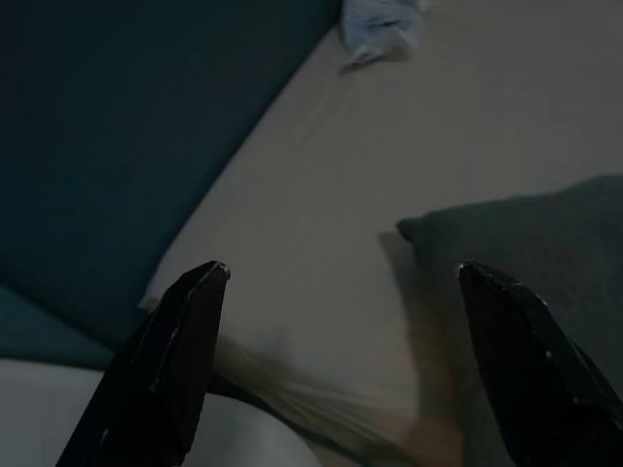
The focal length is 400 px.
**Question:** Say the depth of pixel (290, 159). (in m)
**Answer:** 0.638 m

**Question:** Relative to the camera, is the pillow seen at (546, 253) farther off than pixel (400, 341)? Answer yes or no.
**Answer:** No

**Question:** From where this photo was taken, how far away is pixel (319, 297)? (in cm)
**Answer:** 46.2 cm

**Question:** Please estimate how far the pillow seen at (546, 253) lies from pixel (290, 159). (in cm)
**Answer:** 41.8 cm

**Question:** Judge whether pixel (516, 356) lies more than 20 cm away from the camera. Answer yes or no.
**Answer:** No

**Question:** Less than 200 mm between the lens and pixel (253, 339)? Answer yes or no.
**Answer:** No

